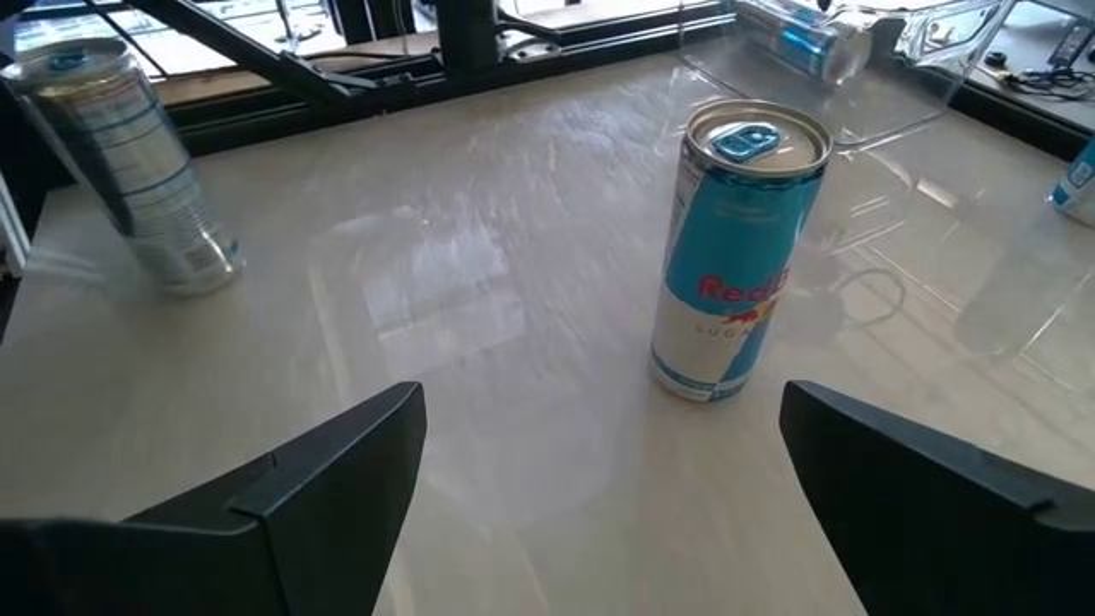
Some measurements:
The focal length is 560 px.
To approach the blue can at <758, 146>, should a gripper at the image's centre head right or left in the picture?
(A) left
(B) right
B
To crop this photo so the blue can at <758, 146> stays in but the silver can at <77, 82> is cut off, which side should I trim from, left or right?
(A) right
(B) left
B
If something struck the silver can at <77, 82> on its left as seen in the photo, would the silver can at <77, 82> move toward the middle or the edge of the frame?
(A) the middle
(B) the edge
A
